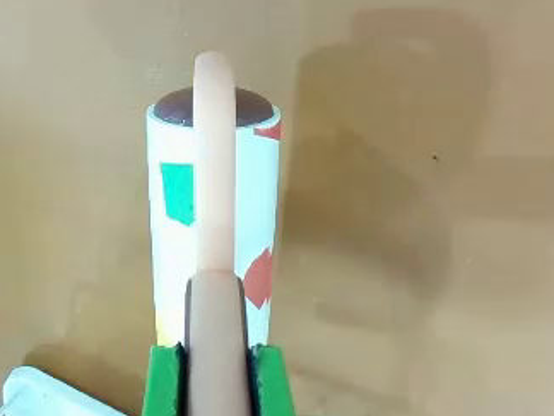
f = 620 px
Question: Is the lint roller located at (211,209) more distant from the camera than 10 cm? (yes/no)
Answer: yes

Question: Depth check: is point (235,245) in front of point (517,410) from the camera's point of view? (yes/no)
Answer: yes

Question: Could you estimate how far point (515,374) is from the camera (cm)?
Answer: 26.8

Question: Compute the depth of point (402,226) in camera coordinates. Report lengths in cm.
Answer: 26.2

